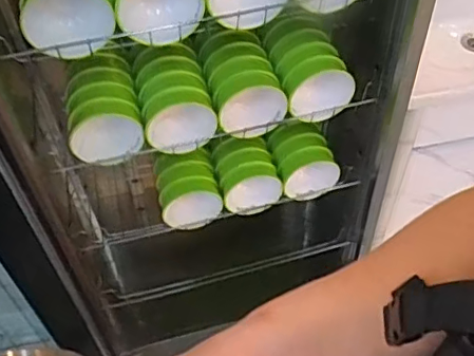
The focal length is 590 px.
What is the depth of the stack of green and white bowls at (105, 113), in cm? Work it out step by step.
Endpoints: (106, 48), (106, 164)
Real size ≈ 18.1 cm
Apparent size = 164 − 48 = 116 px
Distance from the camera = focal length × real size / apparent size = 590 × 18.1 / 116 = 92.1 cm
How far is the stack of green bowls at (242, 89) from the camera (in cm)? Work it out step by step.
Endpoints: (222, 28), (256, 137)
Real size ≈ 18.4 cm
Apparent size = √((256 − 222)² + (137 − 28)²) = 114 px
Distance from the camera = focal length × real size / apparent size = 590 × 18.4 / 114 = 95.2 cm
